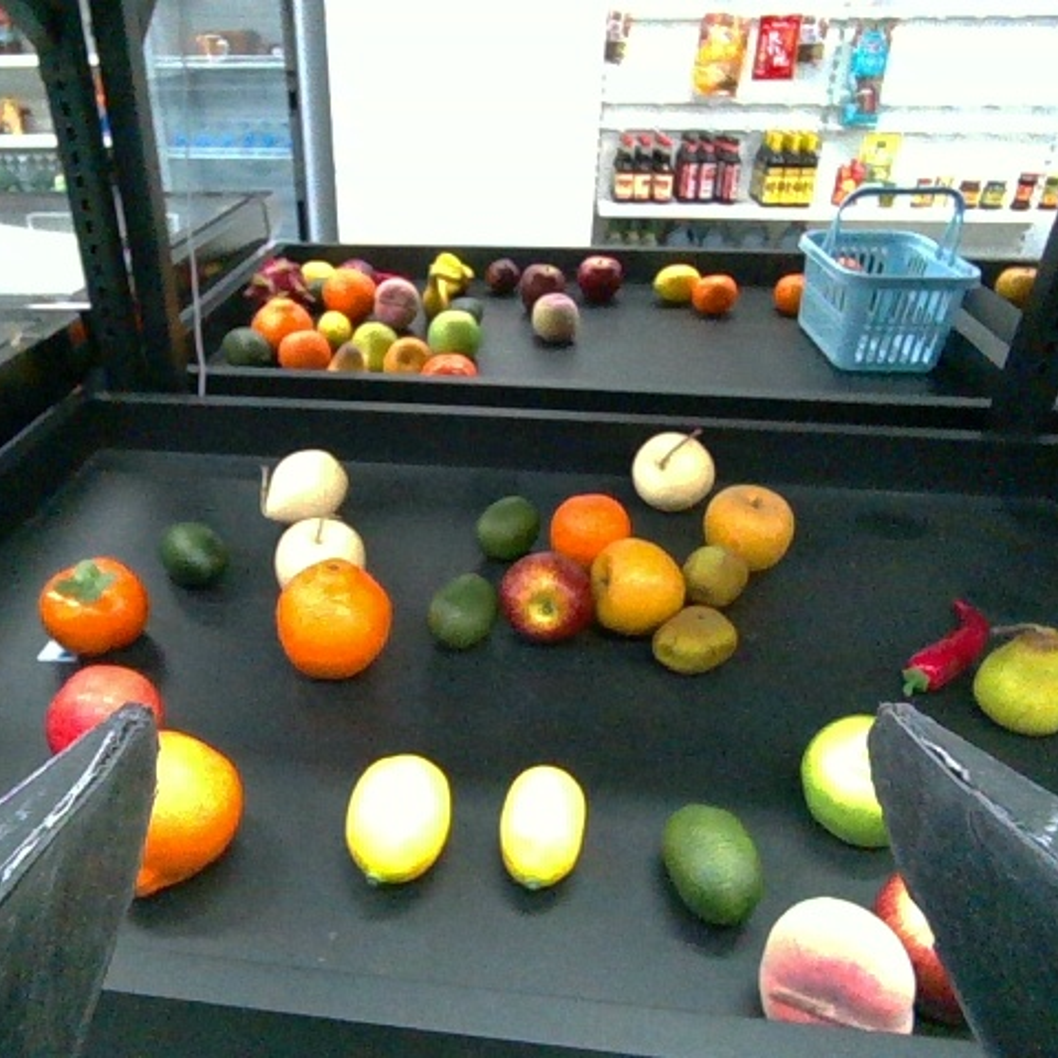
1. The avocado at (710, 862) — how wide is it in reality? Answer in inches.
About 2.3 in.
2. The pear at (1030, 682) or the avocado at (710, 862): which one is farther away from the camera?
The pear is deeper.
